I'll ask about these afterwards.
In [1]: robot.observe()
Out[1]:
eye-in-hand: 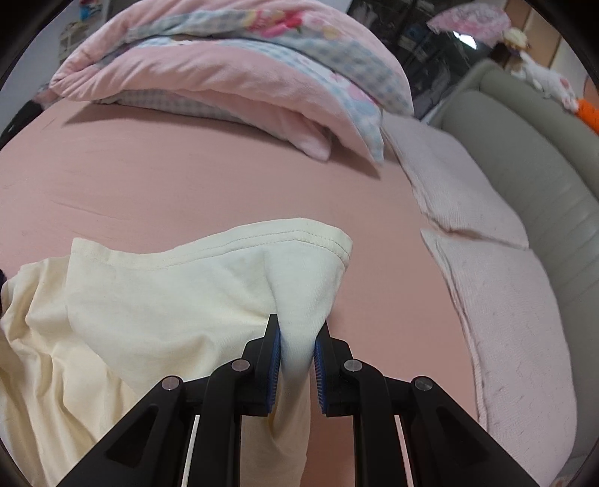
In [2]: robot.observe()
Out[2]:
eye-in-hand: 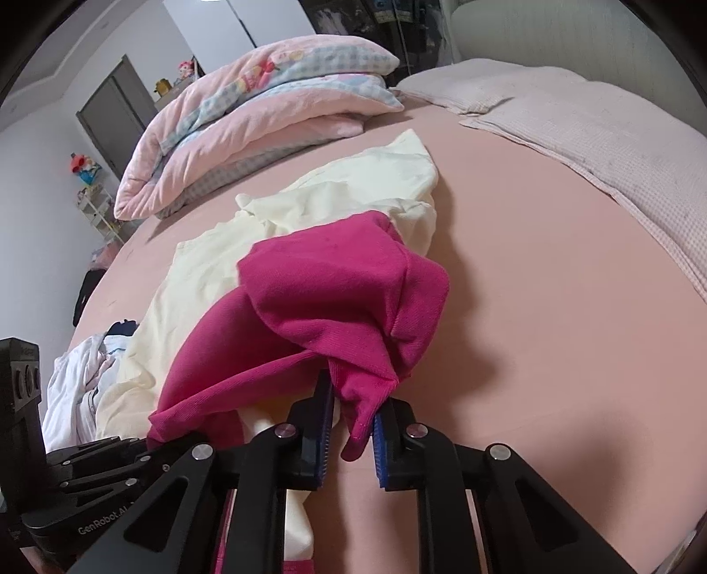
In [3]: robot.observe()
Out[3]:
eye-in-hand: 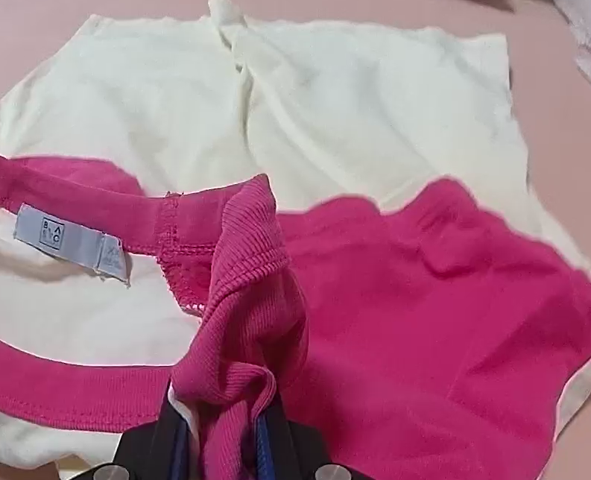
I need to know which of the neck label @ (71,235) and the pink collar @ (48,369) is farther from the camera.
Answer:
neck label
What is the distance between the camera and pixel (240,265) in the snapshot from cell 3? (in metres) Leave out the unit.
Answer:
0.101
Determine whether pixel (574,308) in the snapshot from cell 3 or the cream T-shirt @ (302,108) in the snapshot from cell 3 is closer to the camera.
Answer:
pixel (574,308) in the snapshot from cell 3
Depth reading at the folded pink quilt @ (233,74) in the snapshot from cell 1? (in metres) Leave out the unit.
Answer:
0.281
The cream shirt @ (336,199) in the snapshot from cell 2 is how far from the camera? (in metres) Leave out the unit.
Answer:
0.335
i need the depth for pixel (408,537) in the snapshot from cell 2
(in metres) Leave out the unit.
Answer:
0.109
